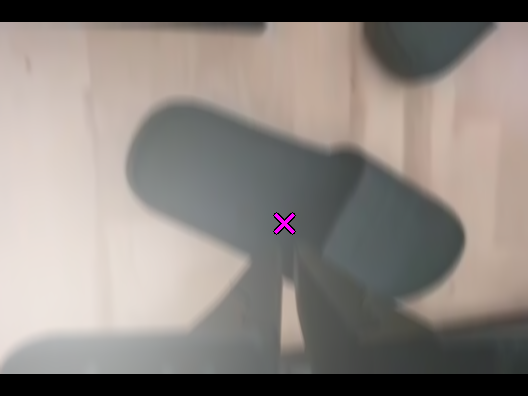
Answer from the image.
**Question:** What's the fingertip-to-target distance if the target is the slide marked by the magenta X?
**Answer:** 16.3 cm

